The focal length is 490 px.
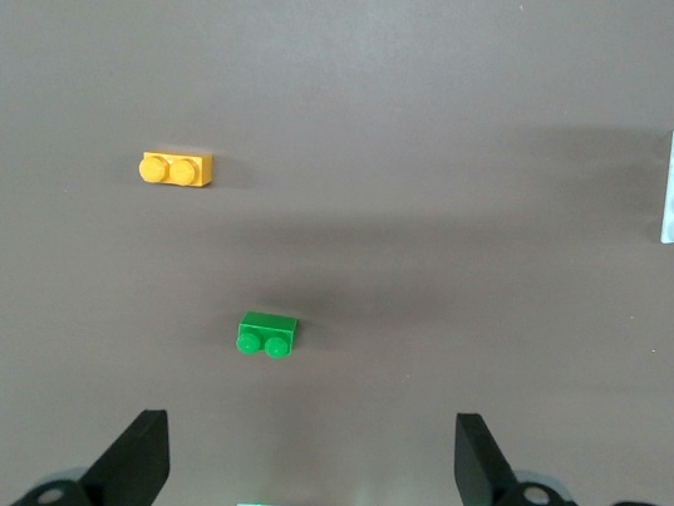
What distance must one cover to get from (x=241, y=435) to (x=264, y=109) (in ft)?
1.338

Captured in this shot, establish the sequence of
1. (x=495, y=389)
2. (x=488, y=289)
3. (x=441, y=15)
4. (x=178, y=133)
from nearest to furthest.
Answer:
(x=441, y=15)
(x=178, y=133)
(x=488, y=289)
(x=495, y=389)

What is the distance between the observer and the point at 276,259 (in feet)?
1.859

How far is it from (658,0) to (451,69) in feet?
0.712

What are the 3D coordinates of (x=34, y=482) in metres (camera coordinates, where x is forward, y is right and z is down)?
(0.666, -0.408, 0.310)

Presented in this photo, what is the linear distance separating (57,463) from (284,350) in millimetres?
374

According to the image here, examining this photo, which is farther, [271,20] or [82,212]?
[82,212]

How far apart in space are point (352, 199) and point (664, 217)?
353 millimetres

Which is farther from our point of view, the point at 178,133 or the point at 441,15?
the point at 178,133

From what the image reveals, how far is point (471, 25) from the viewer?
1.604 feet

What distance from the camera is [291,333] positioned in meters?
0.552

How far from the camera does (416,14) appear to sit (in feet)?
1.600

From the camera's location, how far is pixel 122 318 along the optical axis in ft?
1.949

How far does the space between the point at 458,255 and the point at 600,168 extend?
0.181 m

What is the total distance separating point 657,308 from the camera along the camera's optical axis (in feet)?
1.864

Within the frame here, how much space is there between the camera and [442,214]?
54.5 cm

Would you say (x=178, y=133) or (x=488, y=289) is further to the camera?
(x=488, y=289)

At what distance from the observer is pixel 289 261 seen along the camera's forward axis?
56.7 cm

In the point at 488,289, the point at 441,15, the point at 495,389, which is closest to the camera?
the point at 441,15

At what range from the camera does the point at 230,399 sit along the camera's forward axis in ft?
2.038

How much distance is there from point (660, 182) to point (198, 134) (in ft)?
1.684

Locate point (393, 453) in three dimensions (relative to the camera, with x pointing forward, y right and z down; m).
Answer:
(0.636, 0.073, 0.261)

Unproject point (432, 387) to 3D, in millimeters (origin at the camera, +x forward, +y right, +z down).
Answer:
(607, 119, 167)
